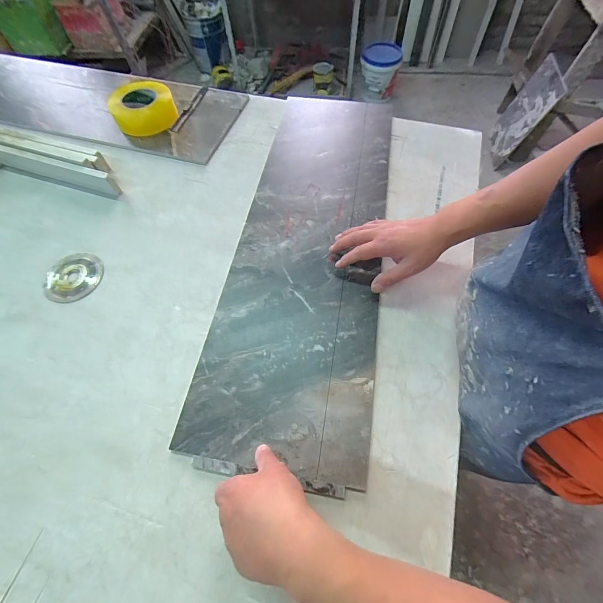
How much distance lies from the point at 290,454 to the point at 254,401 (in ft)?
0.274

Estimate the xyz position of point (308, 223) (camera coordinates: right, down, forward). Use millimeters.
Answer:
(12, -146, 573)

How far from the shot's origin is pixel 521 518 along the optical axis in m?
1.097

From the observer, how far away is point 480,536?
106.9 centimetres

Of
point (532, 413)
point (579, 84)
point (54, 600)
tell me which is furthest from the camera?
point (579, 84)

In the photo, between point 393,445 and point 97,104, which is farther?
point 97,104

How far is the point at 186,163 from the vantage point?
663 millimetres

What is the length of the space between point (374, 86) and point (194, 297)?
241.0 centimetres

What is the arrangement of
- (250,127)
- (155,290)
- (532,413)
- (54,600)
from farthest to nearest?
(250,127) → (155,290) → (54,600) → (532,413)

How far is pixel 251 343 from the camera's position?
463 millimetres

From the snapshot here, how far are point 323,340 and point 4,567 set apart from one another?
456mm

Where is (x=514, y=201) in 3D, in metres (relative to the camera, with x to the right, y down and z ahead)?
(0.266, -0.125, 0.384)

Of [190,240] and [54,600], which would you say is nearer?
[54,600]

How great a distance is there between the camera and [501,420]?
30.7cm

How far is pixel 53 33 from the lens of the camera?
178.7cm

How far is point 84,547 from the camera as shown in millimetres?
359

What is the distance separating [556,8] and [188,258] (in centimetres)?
263.3

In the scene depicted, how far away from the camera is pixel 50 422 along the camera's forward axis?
426 millimetres

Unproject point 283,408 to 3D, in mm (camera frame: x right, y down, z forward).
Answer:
(-24, 146, 419)

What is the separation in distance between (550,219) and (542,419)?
159 mm

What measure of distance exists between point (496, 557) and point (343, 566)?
47.97 inches

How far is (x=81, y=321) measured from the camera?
1.613ft

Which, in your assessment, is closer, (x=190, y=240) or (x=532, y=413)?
(x=532, y=413)
